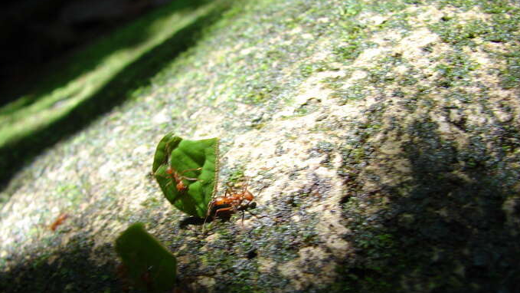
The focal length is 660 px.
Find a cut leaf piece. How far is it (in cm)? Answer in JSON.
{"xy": [187, 172], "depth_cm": 11.1}
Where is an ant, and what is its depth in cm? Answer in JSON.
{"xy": [231, 203], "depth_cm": 11.0}
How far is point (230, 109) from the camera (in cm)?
13.2
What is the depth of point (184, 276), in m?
0.105
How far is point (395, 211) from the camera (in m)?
0.101
